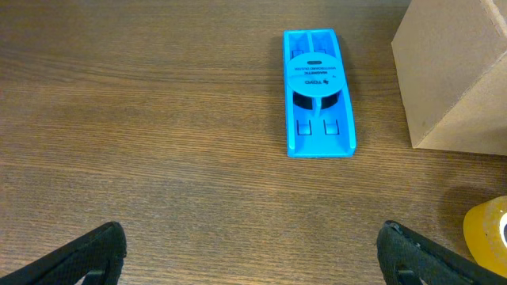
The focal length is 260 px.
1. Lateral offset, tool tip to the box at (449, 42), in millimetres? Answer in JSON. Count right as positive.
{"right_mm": 132}
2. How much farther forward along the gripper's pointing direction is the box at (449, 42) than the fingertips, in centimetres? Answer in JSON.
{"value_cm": 11.4}
